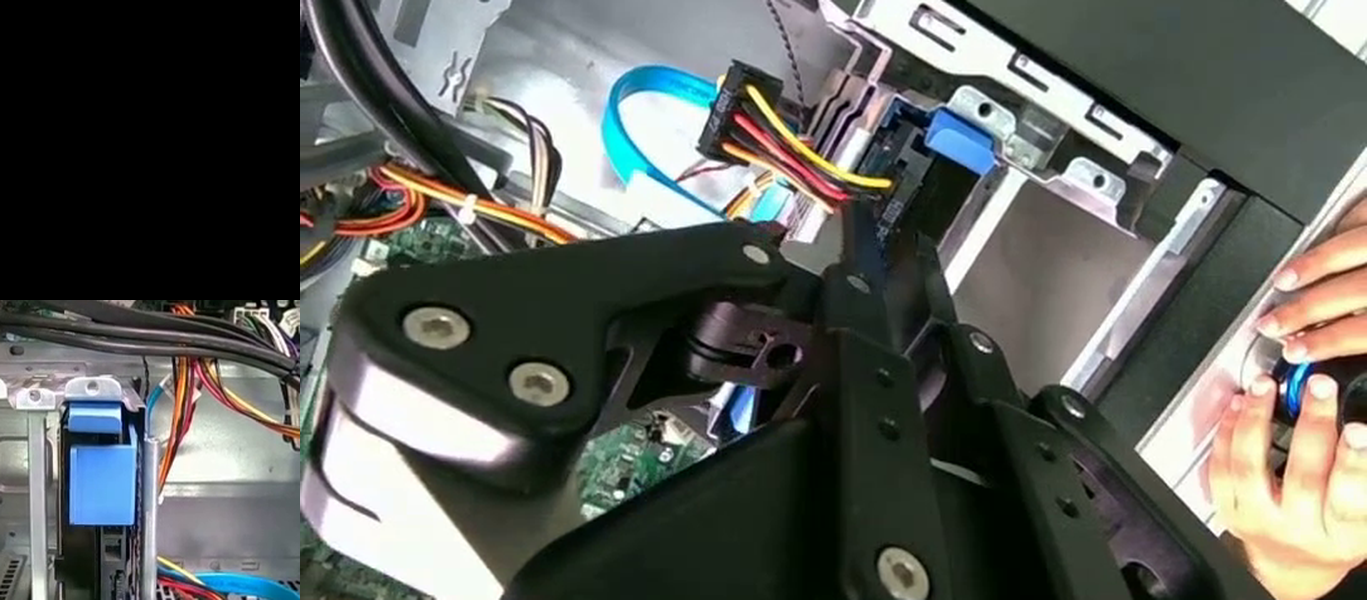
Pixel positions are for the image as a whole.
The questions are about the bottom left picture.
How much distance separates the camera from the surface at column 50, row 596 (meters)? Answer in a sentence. The estimated depth of the surface at column 50, row 596 from the camera is 0.171 meters.
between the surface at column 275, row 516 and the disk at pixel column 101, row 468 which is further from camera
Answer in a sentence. Of the pair the surface at column 275, row 516 and the disk at pixel column 101, row 468, the one farther out is the surface at column 275, row 516.
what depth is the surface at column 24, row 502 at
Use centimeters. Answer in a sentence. Relative to the camera, the surface at column 24, row 502 sits at a depth of 31.4 centimeters.
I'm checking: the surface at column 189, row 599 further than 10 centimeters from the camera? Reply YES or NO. YES
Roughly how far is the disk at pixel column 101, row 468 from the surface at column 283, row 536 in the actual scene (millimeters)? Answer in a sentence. A straight line from the disk at pixel column 101, row 468 to the surface at column 283, row 536 would be 215 millimeters long.
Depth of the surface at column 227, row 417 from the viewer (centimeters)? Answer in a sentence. The estimated depth of the surface at column 227, row 417 from the camera is 32.1 centimeters.
